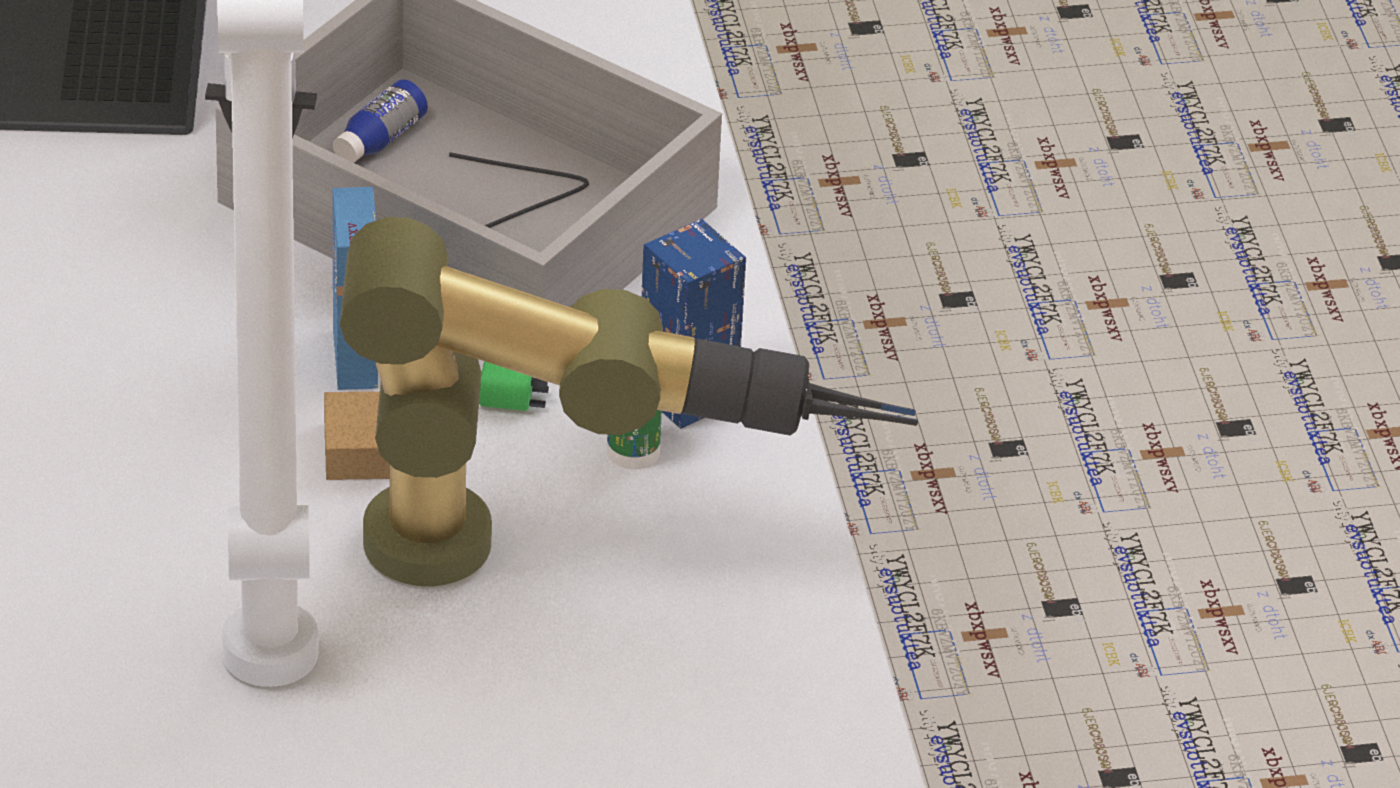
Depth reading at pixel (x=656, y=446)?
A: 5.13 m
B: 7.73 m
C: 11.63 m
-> A
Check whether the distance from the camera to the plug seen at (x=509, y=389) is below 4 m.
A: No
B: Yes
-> A
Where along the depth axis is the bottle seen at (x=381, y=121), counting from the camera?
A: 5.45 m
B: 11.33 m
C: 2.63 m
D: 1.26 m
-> A
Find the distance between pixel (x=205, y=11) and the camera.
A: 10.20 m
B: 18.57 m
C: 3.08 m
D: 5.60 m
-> D
